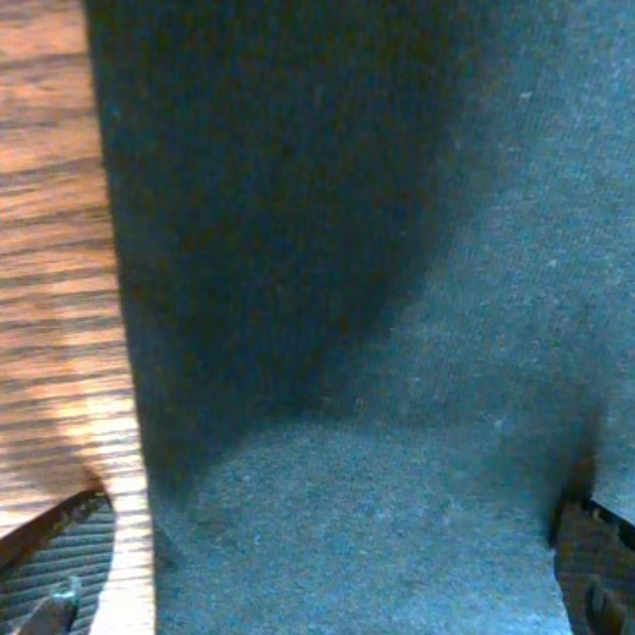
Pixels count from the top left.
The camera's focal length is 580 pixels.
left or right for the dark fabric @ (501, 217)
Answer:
Right
